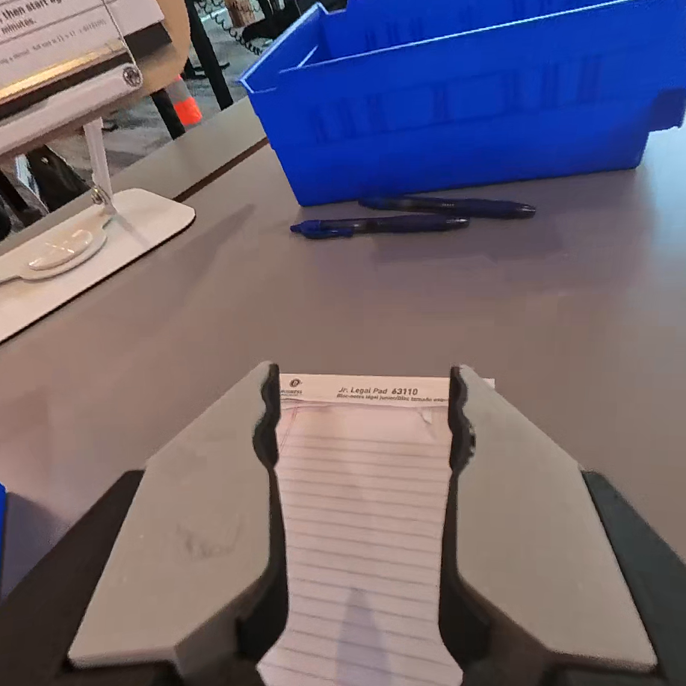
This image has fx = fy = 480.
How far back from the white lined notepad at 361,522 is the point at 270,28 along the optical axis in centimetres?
about 274.9cm
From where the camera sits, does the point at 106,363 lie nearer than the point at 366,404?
no
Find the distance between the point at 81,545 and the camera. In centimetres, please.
about 7.5cm
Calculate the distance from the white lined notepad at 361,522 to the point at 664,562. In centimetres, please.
about 14.6cm
